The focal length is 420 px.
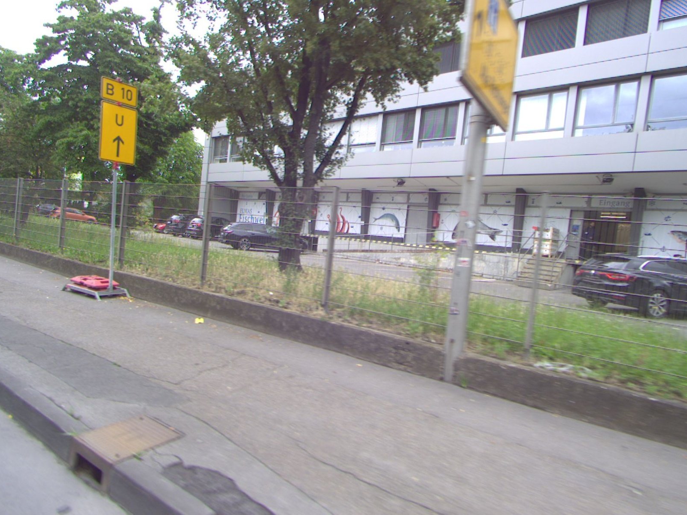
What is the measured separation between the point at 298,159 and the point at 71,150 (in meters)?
8.83

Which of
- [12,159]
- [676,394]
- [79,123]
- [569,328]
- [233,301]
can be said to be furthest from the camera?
[79,123]

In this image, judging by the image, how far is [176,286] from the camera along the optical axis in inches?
274

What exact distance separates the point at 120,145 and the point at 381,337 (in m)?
5.50

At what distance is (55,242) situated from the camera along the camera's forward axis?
10839 millimetres

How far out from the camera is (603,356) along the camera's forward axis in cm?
407

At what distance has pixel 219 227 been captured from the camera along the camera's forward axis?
6.68 metres

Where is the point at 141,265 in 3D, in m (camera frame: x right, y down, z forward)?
(-3.89, 0.16, 8.32)

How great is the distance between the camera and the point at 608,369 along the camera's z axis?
3.80m

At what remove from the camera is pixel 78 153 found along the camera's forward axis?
12.8 meters

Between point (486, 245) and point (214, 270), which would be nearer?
point (214, 270)

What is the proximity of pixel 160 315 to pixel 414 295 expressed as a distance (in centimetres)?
383

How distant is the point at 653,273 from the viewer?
3509mm

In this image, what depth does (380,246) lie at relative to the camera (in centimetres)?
2436

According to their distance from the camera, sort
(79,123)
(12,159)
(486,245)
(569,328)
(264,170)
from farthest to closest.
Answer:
(486,245)
(79,123)
(12,159)
(264,170)
(569,328)

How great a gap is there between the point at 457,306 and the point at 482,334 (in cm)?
59

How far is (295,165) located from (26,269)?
21.6 ft

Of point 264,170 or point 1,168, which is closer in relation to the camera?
point 264,170

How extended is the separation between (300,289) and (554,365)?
148 inches

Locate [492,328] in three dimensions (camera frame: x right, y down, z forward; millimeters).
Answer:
(1690, 773, 4730)

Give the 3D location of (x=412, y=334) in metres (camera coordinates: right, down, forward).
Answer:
(0.78, 0.83, 4.71)

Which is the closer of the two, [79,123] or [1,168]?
[1,168]

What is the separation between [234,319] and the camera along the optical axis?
610 centimetres
